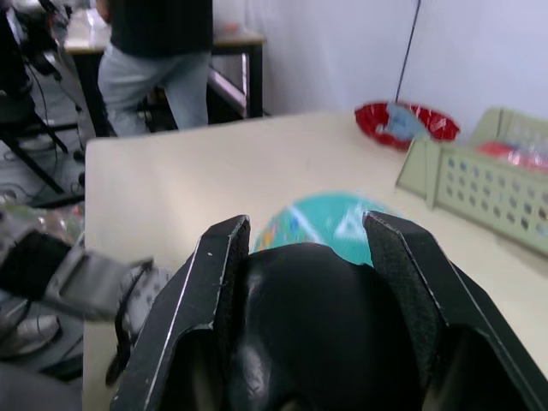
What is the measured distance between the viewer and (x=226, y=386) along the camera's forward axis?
2.57 inches

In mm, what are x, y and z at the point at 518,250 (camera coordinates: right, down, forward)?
(351, 69, 463)

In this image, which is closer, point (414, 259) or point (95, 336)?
point (414, 259)

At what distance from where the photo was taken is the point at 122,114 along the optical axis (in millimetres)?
1383

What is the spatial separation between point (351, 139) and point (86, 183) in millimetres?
558

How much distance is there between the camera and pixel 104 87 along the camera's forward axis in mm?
1267

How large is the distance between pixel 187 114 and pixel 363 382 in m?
1.418

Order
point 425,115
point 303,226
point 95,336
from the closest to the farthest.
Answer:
point 303,226, point 95,336, point 425,115

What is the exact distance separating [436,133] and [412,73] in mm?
264

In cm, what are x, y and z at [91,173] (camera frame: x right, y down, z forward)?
(-35.0, -5.5, 63.2)

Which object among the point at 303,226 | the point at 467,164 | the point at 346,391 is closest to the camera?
the point at 346,391

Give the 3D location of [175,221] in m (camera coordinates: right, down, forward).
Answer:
(-0.152, 0.030, 0.516)

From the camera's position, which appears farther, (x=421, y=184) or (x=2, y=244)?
(x=421, y=184)

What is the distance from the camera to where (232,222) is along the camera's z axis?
0.089 meters

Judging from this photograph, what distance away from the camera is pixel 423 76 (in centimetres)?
89.2

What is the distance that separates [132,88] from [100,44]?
18.7cm

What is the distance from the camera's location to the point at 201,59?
126.2 centimetres

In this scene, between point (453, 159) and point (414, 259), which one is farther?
point (453, 159)

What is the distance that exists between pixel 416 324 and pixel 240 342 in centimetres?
3.6

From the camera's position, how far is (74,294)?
0.961ft

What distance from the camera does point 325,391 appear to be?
60 mm

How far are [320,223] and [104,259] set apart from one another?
210 mm

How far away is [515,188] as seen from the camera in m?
0.439
